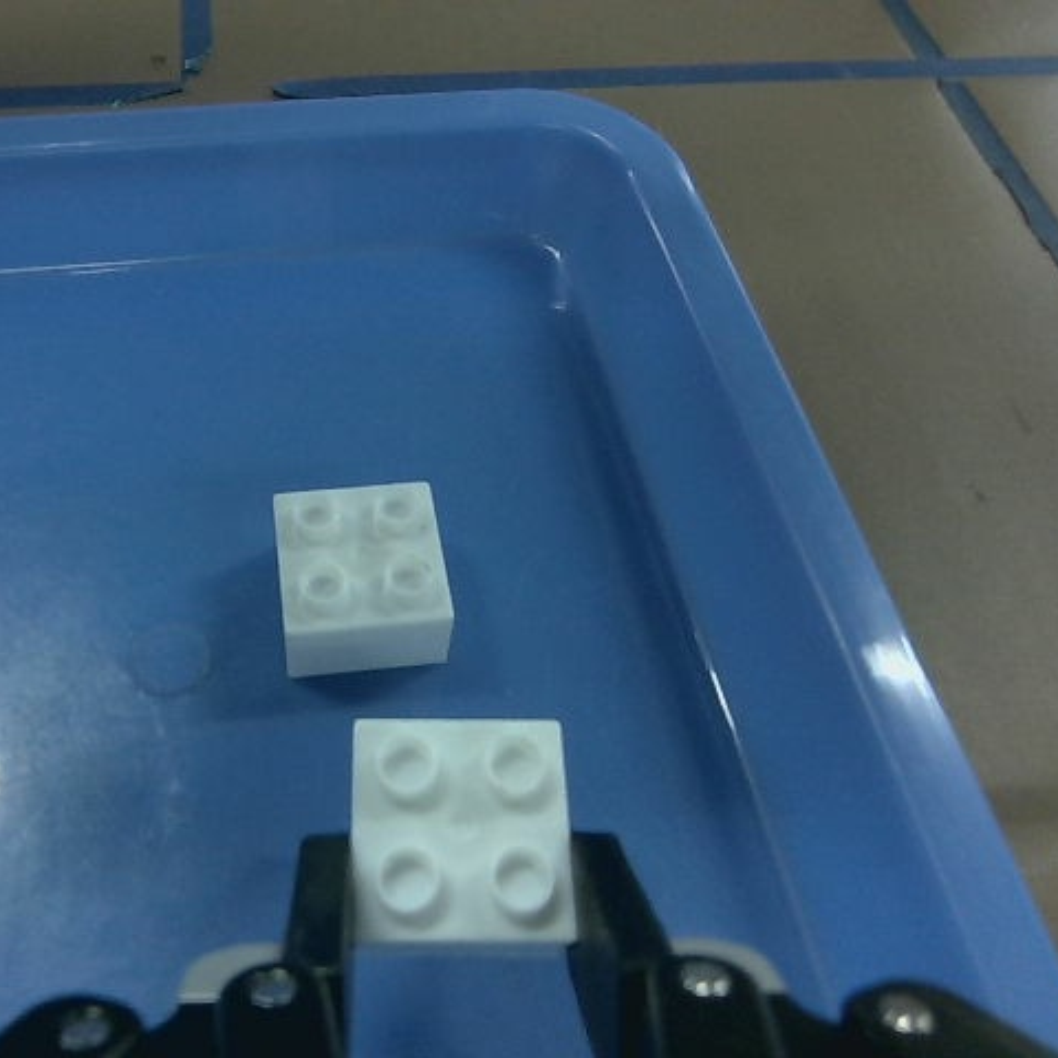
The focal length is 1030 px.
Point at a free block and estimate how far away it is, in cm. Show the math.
Pixel: (362, 578)
Edges: (357, 488), (372, 668)
Span in the image = √((372 - 357)² + (668 - 488)²) = 181 px
Physical span ≈ 3.6 cm
Depth = focal length × physical span / span in the image = 1030 × 3.6 / 181 = 20.5 cm
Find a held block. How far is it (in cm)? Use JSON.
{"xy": [461, 827], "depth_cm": 14.6}
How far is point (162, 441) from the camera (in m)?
0.237
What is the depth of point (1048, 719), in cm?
20.8
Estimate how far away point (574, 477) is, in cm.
23.5
